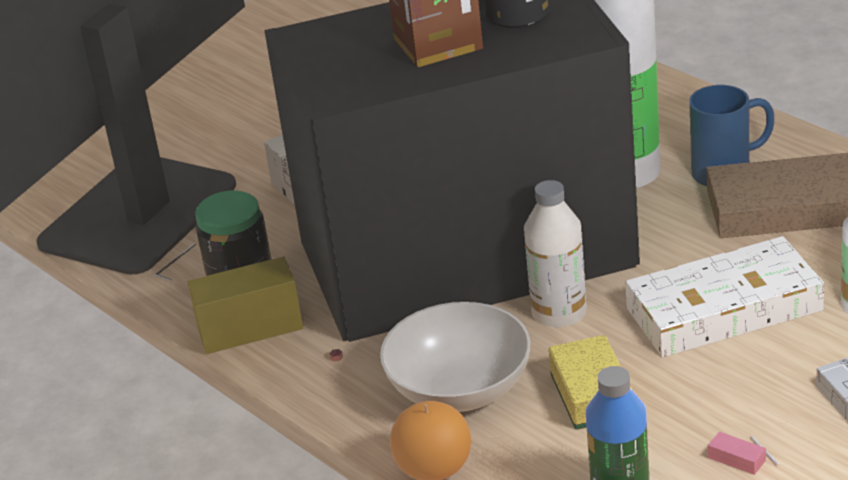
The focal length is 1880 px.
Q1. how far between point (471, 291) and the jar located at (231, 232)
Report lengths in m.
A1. 0.28 m

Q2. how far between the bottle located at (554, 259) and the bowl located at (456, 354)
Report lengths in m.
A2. 0.15 m

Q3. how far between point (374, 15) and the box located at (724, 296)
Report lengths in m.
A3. 0.49 m

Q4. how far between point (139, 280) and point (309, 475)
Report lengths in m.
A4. 0.94 m

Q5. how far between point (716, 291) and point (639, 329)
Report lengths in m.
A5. 0.09 m

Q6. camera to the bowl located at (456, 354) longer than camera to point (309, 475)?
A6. no

